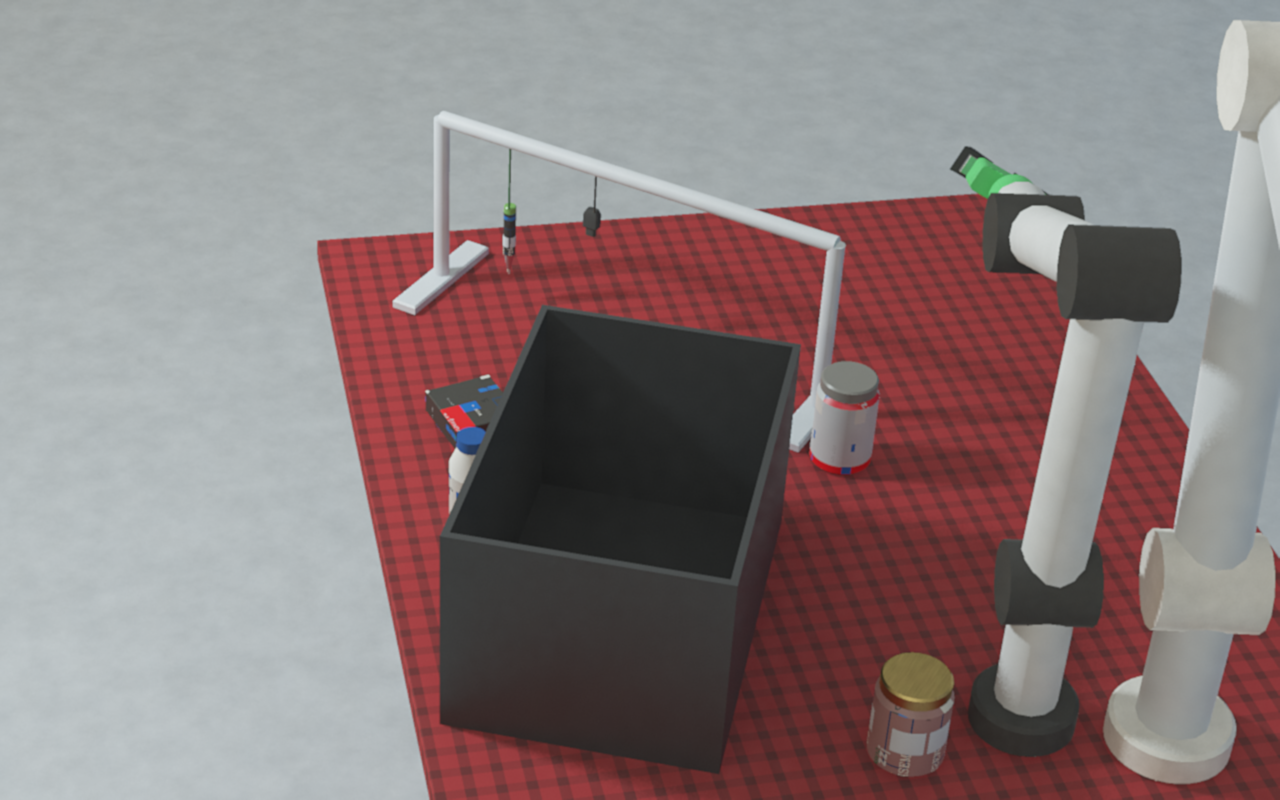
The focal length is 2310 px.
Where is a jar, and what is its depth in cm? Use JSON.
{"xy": [911, 714], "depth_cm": 204.3}
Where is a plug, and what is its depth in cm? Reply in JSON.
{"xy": [591, 221], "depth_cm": 256.7}
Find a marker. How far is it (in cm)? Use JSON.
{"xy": [509, 234], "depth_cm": 263.9}
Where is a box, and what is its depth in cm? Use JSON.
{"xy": [463, 405], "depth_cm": 247.7}
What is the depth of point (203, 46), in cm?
509.0
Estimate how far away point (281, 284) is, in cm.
431.9
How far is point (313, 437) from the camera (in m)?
3.934
